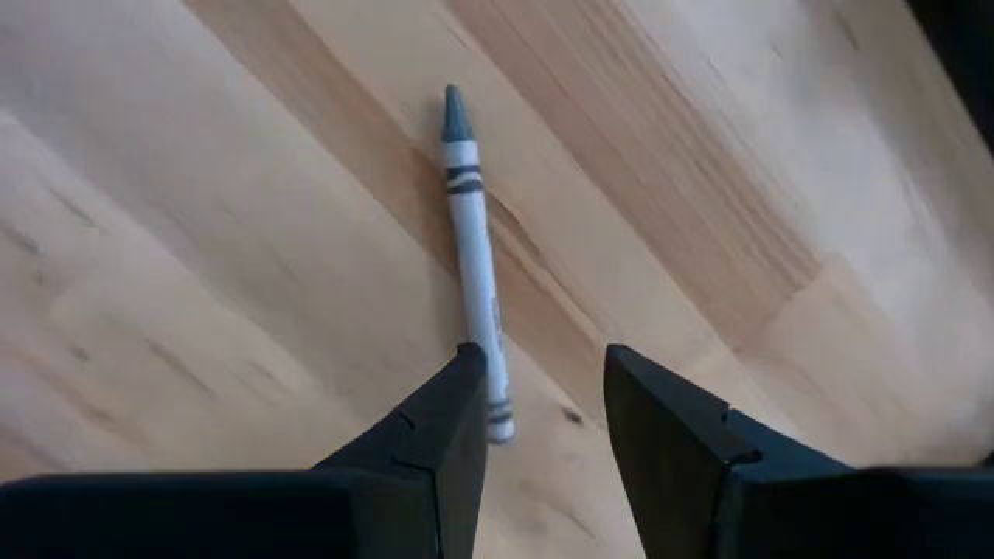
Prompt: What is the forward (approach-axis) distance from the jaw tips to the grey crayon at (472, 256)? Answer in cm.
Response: 2.3 cm.

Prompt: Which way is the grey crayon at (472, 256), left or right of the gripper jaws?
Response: Left.

